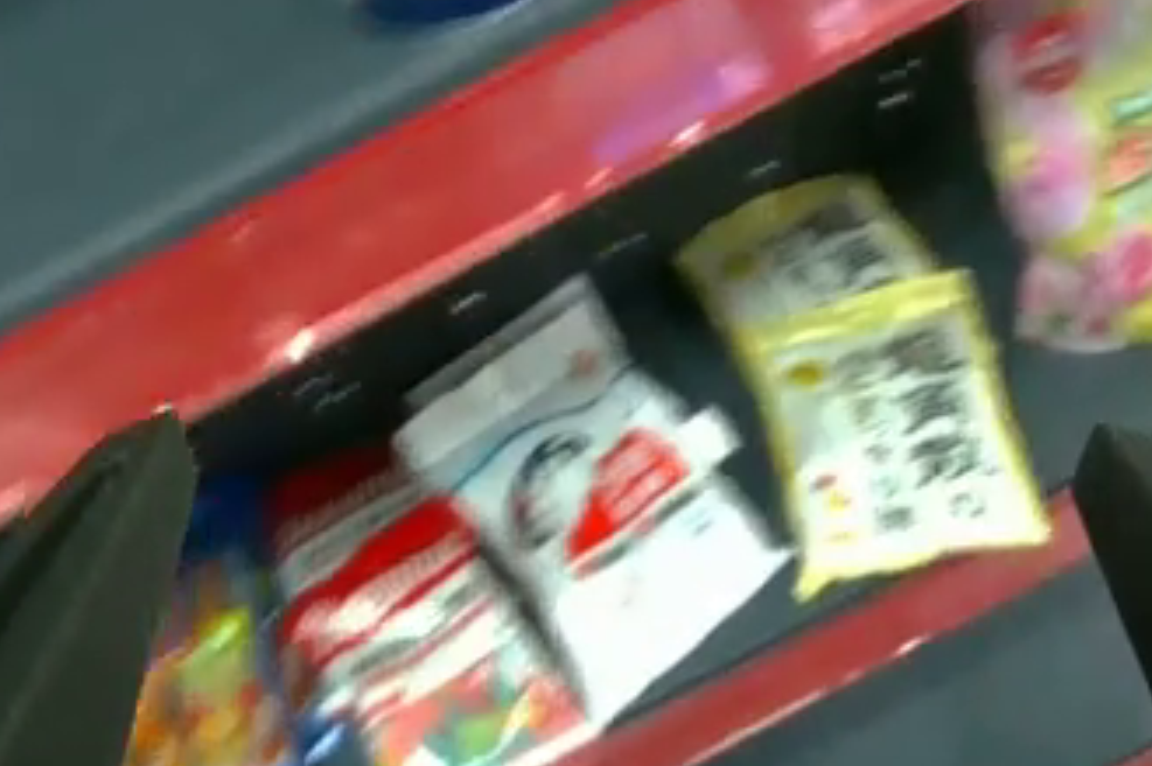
Edge to edge, the yellow candy bag at (849, 320) spans 13.7cm.
